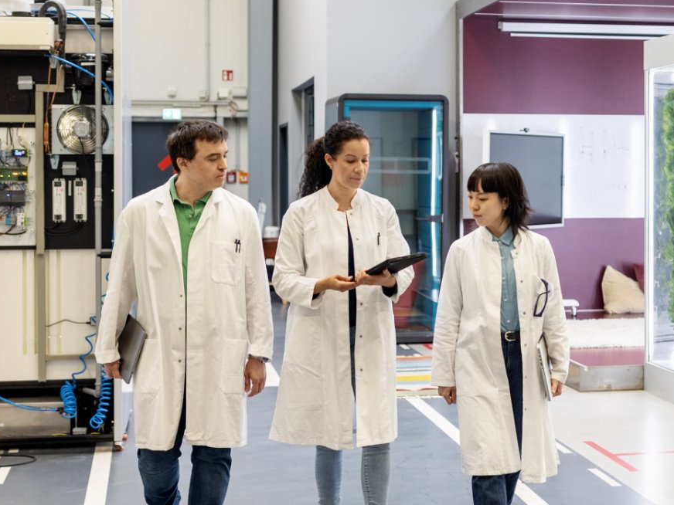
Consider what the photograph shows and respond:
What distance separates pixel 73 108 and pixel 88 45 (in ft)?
1.44

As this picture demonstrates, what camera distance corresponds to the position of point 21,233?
667cm

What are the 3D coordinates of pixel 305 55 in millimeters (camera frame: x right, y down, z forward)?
(-324, -2062, 11854)

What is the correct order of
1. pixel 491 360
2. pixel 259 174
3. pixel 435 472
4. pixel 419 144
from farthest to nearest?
pixel 259 174, pixel 419 144, pixel 435 472, pixel 491 360

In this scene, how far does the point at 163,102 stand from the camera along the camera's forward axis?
603 inches

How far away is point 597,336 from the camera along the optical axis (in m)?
9.28

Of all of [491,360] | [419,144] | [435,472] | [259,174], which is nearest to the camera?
[491,360]

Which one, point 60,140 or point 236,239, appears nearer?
point 236,239

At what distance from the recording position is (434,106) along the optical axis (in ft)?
33.3

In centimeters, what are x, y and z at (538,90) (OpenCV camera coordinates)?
(187, -150, 1036)

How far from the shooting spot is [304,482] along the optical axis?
5865 mm

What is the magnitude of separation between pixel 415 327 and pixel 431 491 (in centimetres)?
487

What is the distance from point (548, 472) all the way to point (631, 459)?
80.0 inches

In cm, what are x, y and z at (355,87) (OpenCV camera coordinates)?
(17, -150, 1027)

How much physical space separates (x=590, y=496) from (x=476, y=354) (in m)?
1.60

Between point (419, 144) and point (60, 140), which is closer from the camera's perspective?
point (60, 140)

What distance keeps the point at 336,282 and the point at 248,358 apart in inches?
20.5

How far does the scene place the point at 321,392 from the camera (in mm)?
4249

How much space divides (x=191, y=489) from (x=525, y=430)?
124cm

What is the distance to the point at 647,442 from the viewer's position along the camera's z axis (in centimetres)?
645

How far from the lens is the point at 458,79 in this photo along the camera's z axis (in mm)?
10284

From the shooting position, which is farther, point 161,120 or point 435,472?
point 161,120

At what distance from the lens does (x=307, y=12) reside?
11.7 metres
